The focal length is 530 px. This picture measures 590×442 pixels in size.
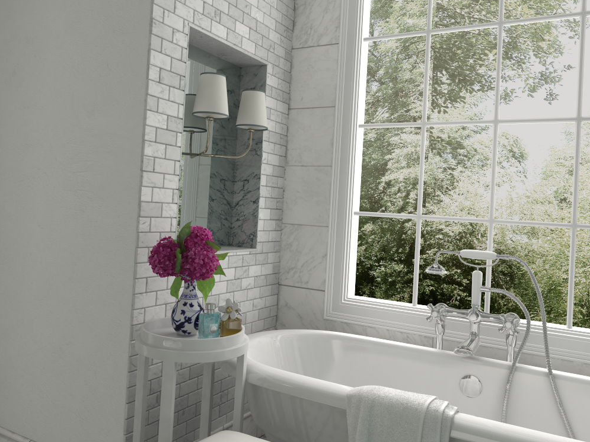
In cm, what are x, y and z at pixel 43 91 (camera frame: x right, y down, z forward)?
(-127, -65, 261)

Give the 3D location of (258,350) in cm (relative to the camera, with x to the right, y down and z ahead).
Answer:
(-18, 64, 261)

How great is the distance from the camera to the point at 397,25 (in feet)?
27.1

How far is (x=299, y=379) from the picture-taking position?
204 centimetres

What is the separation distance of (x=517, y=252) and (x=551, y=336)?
5157mm

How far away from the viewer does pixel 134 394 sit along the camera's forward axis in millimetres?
2321

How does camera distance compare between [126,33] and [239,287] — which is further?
[239,287]

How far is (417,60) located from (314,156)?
18.4ft

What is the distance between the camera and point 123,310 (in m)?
2.31

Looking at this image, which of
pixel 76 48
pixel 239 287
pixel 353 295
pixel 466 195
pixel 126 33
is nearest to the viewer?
pixel 126 33

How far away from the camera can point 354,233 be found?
10.3 feet

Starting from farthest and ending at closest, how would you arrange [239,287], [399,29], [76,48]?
1. [399,29]
2. [239,287]
3. [76,48]

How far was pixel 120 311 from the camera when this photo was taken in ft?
7.62

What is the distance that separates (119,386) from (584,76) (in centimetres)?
709

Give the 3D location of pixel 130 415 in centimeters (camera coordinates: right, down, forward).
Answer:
(-71, 84, 231)

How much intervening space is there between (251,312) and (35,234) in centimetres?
123

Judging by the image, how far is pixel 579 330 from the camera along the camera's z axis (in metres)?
2.54

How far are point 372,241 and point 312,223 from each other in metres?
5.34

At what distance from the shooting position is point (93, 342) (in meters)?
2.40

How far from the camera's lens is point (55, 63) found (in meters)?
2.57

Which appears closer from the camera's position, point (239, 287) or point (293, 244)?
point (239, 287)

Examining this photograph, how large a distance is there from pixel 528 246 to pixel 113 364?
6.41 meters

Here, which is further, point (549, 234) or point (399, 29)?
point (399, 29)
